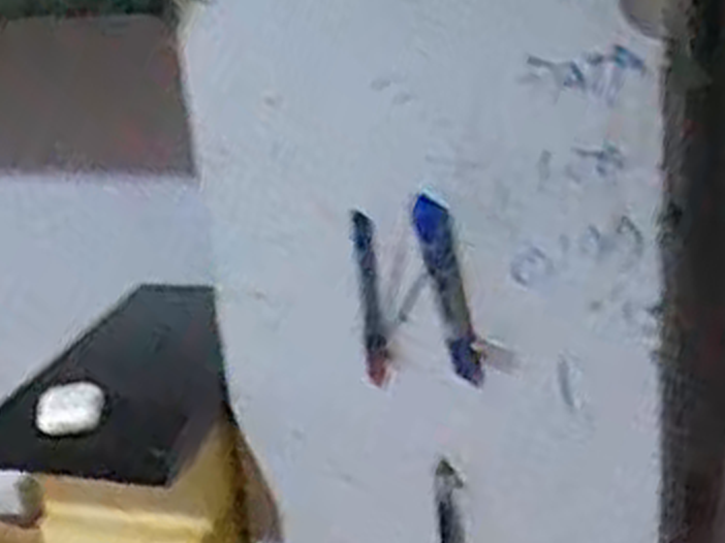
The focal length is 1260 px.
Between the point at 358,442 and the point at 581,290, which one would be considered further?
the point at 358,442

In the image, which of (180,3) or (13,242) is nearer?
(180,3)

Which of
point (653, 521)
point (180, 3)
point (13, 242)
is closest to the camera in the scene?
point (180, 3)

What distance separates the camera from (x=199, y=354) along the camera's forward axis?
0.972 metres

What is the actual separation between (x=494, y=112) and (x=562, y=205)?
76 mm

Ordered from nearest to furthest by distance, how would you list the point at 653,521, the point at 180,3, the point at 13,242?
the point at 180,3 < the point at 653,521 < the point at 13,242

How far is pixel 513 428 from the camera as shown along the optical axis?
3.009 feet

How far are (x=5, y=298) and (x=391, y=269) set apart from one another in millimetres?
558

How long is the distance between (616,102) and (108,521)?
512 millimetres

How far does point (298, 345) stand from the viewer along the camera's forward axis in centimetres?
92.9

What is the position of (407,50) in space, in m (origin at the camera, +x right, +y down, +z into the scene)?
(0.030, -0.147, 0.844)

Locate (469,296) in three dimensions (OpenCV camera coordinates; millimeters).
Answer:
(75, 17, 881)

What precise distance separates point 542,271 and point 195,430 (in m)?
0.306

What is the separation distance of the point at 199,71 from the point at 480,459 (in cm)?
34.6

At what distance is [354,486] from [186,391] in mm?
149

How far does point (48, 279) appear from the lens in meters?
1.263

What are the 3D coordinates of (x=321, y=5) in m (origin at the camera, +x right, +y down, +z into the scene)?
(-0.028, -0.183, 0.873)

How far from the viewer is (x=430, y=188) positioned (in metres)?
0.861

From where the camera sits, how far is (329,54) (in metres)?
0.885

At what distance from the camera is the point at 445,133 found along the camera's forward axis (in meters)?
0.842

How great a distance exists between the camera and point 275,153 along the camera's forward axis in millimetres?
862

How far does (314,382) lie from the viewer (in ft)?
3.078

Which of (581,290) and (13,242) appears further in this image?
(13,242)
